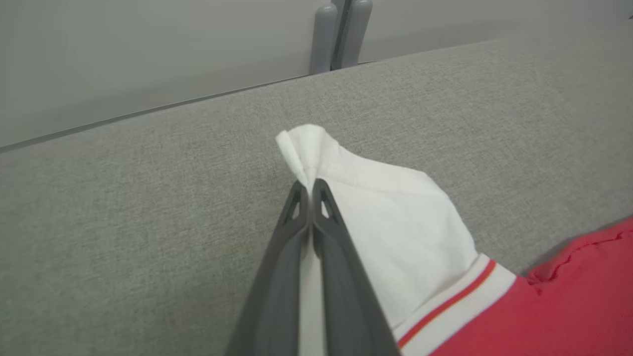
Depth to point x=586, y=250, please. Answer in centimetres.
14.1 centimetres

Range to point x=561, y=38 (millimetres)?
249 millimetres

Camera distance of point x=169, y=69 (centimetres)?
41.7 centimetres

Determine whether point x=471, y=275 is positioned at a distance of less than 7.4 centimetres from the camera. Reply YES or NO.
NO

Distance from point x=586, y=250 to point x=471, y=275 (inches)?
3.2 inches

